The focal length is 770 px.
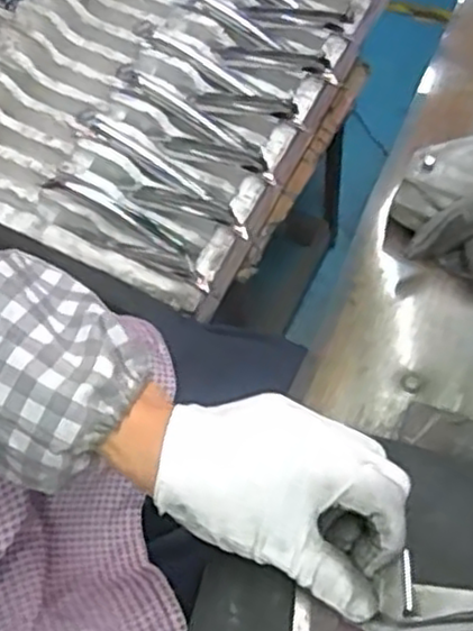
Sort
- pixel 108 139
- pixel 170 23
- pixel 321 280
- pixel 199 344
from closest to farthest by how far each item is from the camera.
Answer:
pixel 199 344 < pixel 108 139 < pixel 170 23 < pixel 321 280

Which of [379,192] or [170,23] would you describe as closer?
[379,192]

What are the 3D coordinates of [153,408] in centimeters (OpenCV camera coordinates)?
(-4.2, 4.6, 39.5)

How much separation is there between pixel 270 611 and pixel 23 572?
0.17 metres

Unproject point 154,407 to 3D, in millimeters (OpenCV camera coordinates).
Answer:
(-42, 46, 397)

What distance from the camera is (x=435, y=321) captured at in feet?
1.54

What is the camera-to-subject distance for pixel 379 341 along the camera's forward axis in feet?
1.53

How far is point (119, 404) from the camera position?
1.224 ft

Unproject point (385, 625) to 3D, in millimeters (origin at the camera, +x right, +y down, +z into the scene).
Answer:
(63, 132, 350)

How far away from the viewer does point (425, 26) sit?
168.7 cm

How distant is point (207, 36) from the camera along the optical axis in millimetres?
870

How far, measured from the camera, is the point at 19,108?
33.41 inches

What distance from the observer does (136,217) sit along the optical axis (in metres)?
0.77

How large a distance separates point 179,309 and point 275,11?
1.301 feet

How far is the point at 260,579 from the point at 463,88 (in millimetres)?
353

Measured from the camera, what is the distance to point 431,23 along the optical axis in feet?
5.49

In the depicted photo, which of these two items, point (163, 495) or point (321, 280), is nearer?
point (163, 495)

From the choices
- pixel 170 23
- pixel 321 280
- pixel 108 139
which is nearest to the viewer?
pixel 108 139

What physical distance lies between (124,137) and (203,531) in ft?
1.73

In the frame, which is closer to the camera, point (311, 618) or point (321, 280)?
point (311, 618)

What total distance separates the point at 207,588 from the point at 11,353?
0.16 metres

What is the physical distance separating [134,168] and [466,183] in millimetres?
438

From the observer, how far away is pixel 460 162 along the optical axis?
44.7 cm
